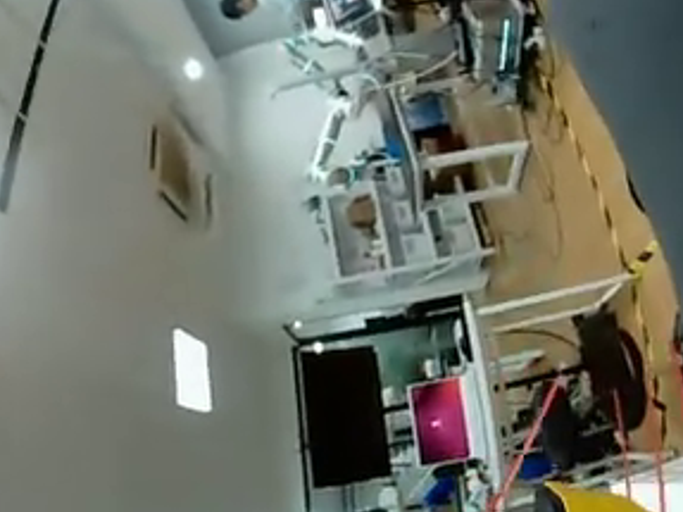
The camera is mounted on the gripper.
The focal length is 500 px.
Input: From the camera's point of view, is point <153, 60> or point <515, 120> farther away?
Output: Point <153, 60>.
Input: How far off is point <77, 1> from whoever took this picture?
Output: ~2.89 metres.
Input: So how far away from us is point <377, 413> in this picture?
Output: ~2.18 metres.
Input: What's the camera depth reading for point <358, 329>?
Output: ~6.30 metres.
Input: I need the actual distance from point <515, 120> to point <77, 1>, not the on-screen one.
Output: ~3.11 metres.
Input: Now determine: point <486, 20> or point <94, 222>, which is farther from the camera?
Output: Point <94, 222>.
